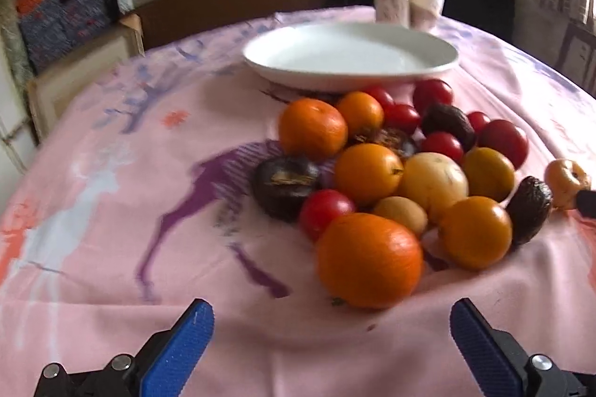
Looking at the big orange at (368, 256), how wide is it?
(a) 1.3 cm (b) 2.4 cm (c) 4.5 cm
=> c
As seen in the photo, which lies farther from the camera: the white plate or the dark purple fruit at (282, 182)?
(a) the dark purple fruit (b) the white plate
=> b
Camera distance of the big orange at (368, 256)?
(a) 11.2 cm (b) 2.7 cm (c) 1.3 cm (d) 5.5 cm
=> a
